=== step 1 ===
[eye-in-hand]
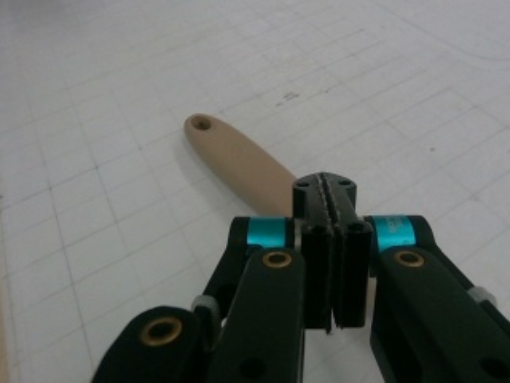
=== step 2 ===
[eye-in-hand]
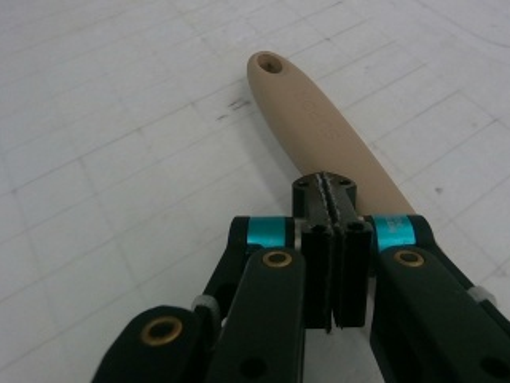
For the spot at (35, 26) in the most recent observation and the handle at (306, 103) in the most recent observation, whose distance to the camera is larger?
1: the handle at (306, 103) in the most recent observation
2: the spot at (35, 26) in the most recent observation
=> 2
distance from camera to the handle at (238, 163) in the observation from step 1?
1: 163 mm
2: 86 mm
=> 1
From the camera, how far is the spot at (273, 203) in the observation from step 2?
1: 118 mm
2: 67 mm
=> 1
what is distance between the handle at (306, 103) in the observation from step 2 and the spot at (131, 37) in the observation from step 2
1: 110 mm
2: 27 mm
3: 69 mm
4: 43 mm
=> 1
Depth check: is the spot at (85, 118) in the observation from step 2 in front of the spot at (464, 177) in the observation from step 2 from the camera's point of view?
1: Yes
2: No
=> 2
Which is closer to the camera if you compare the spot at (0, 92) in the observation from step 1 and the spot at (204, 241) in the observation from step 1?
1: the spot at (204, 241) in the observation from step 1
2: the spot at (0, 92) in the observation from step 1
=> 1
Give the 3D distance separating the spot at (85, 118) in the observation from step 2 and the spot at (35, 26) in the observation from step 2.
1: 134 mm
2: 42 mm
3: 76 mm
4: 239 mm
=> 3
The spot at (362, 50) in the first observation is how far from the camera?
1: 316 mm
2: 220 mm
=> 2
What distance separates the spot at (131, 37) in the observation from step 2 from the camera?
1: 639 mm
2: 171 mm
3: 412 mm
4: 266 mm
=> 2
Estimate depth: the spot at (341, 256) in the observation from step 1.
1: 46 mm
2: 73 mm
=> 2
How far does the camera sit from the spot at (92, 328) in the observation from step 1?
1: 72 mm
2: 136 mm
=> 2
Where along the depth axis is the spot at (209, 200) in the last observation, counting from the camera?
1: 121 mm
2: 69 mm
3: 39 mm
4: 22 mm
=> 1
